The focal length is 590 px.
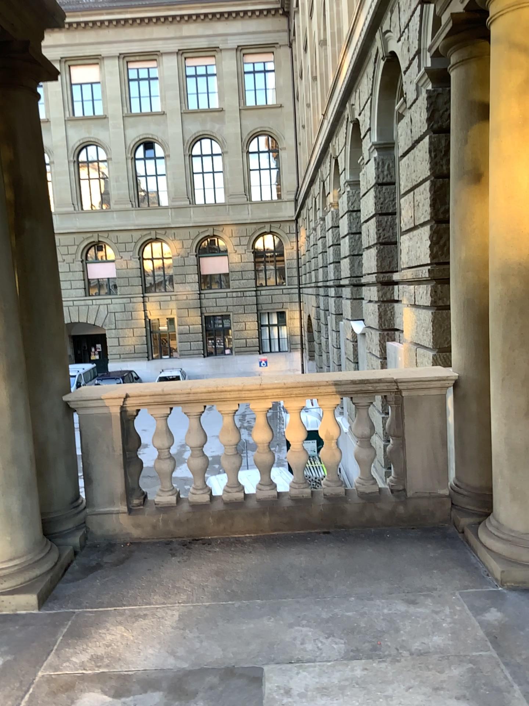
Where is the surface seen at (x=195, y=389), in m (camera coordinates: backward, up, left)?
(-3.74, -0.28, 0.43)

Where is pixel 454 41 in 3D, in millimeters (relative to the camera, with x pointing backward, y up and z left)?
(-3537, 1835, -1156)

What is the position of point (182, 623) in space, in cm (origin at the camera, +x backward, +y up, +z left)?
(-283, -135, 39)

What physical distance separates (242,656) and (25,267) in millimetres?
2497

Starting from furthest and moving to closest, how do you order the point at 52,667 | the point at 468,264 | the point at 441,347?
the point at 441,347 > the point at 468,264 > the point at 52,667

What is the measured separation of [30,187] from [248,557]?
267cm

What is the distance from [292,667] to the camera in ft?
8.07

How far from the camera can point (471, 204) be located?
343 centimetres

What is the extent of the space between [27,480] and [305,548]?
65.9 inches

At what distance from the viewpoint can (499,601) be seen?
2.85 meters

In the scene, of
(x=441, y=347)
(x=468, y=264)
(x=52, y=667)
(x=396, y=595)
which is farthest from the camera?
(x=441, y=347)

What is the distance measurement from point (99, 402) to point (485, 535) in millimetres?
2408

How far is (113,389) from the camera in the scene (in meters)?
3.74

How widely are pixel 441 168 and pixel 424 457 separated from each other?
1883 millimetres

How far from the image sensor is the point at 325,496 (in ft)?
12.7

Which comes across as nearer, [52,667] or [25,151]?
[52,667]

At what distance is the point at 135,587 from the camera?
3.20 metres

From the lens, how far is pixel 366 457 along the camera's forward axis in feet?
12.9

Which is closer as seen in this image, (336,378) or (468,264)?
(468,264)

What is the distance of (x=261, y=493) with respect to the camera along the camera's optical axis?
390 cm

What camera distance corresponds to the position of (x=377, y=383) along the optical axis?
150 inches

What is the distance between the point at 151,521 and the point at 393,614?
1.69 metres
